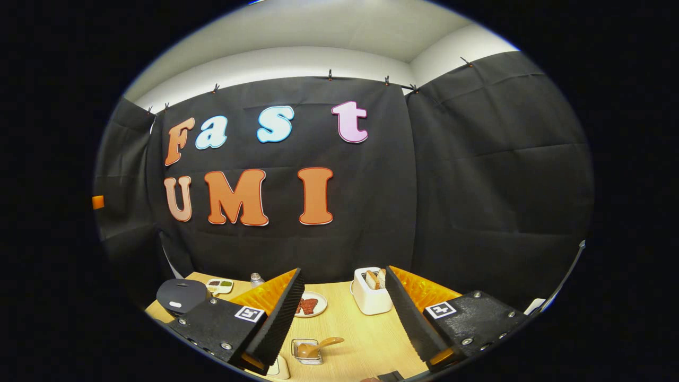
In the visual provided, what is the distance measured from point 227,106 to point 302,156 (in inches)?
24.22

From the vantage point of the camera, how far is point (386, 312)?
0.500m

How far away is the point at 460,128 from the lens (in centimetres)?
60.2

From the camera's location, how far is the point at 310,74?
0.816 meters

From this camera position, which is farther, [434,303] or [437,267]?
[437,267]

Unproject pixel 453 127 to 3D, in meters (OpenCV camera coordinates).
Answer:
(0.554, -0.376, 0.641)

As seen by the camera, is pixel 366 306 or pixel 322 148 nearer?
pixel 366 306

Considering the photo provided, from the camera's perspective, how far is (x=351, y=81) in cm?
82.4

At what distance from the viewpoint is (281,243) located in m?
0.798

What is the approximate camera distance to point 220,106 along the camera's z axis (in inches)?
27.41

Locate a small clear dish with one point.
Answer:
(307,352)

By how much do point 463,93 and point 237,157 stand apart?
1.201 m

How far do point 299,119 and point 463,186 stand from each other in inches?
34.37

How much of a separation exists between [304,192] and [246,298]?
0.744m

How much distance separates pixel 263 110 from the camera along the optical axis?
29.42 inches

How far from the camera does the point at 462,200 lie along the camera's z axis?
615mm

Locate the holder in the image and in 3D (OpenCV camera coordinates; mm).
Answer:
[370,297], at (101, 395, 474)

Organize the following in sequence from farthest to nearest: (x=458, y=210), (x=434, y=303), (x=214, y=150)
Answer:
(x=214, y=150) > (x=458, y=210) > (x=434, y=303)

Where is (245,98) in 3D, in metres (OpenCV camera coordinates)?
(-0.549, -0.628, 0.724)
